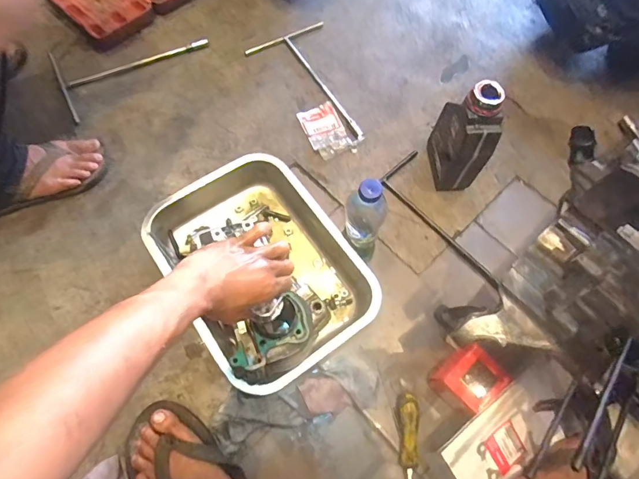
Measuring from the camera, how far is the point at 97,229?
758 mm

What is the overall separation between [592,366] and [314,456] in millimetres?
400

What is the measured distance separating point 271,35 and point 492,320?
2.737 feet

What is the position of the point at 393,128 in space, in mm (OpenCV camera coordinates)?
(159, -237, 903)

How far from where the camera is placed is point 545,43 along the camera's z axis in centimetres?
106.2

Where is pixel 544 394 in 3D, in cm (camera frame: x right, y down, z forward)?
(33.5, 23.0, 63.0)

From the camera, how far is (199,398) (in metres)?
0.66

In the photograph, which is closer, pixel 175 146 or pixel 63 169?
pixel 63 169

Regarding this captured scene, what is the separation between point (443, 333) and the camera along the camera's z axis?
73.0 centimetres

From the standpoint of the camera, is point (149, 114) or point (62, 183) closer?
point (62, 183)

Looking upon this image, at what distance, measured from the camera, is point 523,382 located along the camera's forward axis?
2.116 ft

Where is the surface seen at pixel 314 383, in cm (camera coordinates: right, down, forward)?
(-0.7, 22.1, 65.3)

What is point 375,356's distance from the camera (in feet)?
2.32

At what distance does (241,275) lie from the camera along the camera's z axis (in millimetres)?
443

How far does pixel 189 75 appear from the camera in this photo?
36.75 inches

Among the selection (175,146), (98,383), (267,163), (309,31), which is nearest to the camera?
(98,383)

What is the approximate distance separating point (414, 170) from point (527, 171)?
0.24 metres

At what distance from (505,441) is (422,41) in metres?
0.90

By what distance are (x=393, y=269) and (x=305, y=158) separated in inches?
11.17

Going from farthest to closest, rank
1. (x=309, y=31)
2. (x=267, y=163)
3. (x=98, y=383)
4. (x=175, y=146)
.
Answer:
(x=309, y=31)
(x=175, y=146)
(x=267, y=163)
(x=98, y=383)

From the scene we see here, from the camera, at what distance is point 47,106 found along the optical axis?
90.4 cm

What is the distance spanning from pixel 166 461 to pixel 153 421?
5.9cm

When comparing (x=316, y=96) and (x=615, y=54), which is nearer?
(x=316, y=96)
